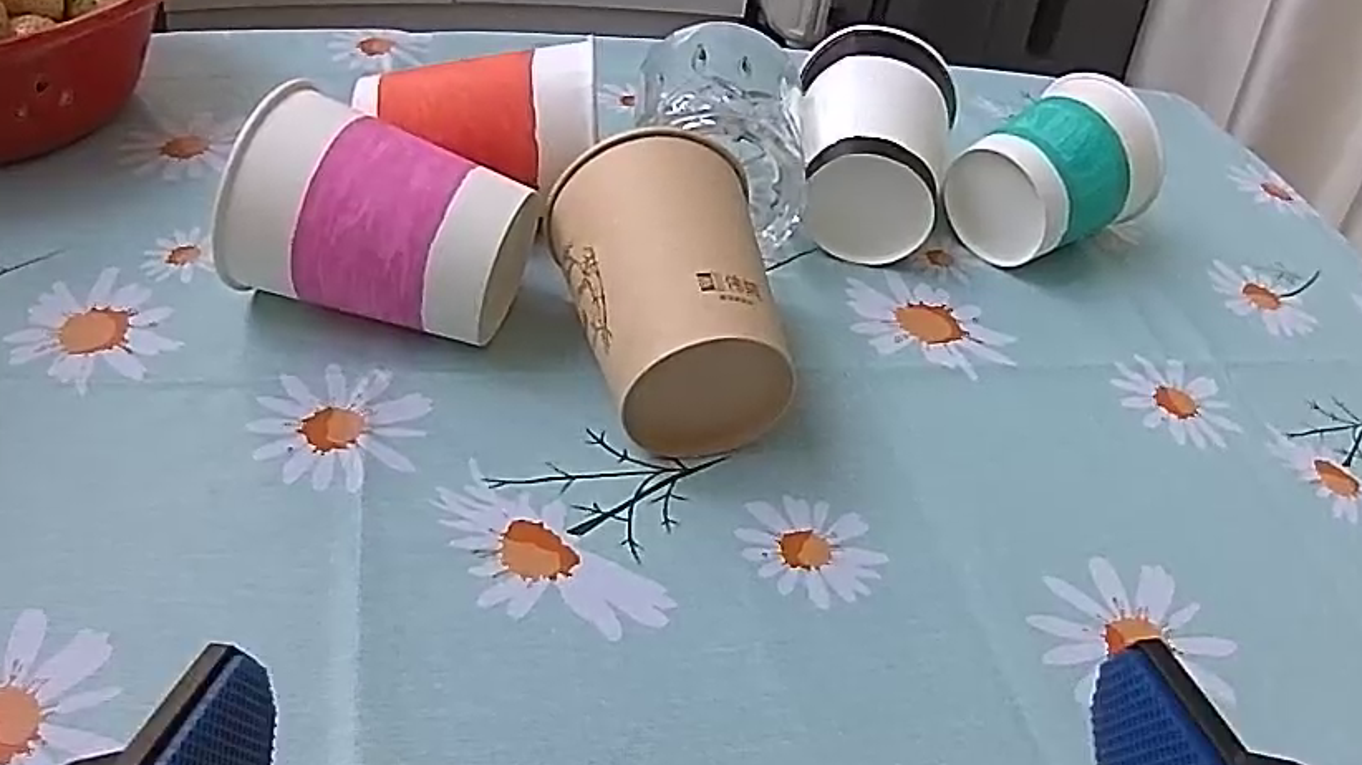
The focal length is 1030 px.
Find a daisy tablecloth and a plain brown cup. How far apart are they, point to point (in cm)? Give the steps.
Daisy tablecloth: at (686, 590), depth ~ 27.1 cm
Plain brown cup: at (678, 308), depth ~ 28.3 cm
Gap across the image ~ 7.6 cm
Depth gap = 28.3 - 27.1 = 1.2 cm
Total distance = sqrt(gap across the image**2 + depth gap**2) = sqrt(7.6**2 + 1.2**2) = 7.7 cm
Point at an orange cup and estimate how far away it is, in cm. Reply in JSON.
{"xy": [487, 105], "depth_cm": 35.7}
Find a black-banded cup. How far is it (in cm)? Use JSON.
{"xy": [872, 151], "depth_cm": 38.0}
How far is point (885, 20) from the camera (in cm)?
134.2
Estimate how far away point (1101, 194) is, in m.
0.417
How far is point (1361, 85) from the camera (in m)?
0.971
